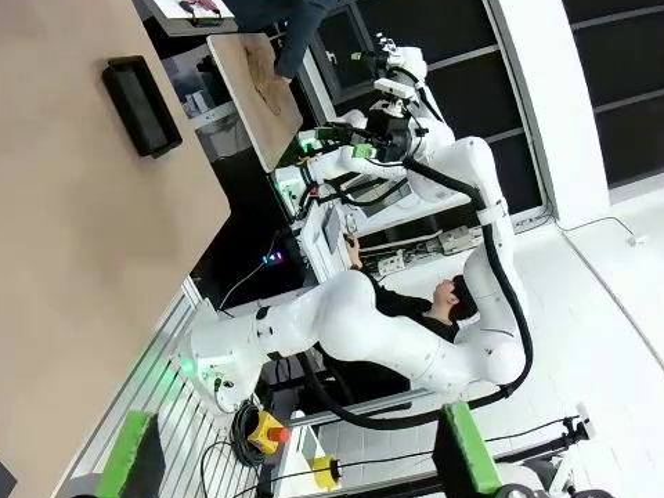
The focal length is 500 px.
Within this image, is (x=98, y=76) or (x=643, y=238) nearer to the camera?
(x=98, y=76)

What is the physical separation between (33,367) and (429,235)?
493.8 centimetres

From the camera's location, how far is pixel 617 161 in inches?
185.71

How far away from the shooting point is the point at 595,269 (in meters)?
3.99

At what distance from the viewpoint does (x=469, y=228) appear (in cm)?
511.9

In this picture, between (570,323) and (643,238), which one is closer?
(570,323)

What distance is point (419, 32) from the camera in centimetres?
431.6

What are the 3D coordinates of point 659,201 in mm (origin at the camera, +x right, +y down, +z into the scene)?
(3379, -536, 4412)

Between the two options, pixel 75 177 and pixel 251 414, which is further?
pixel 251 414

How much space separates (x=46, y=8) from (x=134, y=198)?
34.5cm

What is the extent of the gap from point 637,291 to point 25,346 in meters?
4.12

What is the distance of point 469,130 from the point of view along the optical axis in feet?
15.84

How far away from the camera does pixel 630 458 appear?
2321mm

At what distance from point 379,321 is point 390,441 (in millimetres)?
2620

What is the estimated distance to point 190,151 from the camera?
1.00 meters

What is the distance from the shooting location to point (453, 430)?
0.440ft

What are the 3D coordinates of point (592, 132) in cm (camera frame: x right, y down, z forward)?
(256.5, -117.0, 440.3)
